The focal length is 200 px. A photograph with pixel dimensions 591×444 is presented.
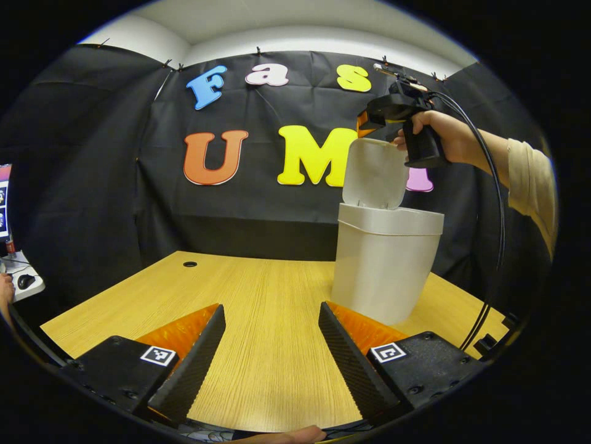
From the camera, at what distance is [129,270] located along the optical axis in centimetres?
68.1

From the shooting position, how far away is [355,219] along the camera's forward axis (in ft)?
1.16

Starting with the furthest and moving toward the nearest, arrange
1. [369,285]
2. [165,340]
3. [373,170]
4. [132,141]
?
[132,141]
[373,170]
[369,285]
[165,340]

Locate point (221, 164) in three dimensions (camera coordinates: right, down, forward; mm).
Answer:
(-306, -282, 763)

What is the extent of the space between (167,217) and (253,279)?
54.4cm

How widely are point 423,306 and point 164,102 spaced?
1.45 meters

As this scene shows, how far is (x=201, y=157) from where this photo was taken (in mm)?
751

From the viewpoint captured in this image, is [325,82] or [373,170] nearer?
[373,170]

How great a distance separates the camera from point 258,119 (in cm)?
76.1

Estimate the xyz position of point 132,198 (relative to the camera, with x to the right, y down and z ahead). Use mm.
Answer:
(-776, -137, 704)

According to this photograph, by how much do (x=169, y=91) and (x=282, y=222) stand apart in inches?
40.92

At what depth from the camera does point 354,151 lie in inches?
16.65

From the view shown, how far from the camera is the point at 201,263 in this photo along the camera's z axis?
2.096ft

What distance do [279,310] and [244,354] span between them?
0.16 metres

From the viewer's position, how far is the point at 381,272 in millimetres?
308

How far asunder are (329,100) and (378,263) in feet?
2.85

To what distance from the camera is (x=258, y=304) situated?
415mm

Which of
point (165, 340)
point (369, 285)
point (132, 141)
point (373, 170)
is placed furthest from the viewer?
point (132, 141)

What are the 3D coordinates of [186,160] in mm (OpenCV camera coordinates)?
(-475, -318, 743)

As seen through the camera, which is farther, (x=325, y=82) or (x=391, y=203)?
(x=325, y=82)

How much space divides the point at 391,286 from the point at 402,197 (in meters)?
0.28

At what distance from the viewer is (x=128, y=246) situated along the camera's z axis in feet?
2.25

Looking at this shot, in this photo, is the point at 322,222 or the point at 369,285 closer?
the point at 369,285
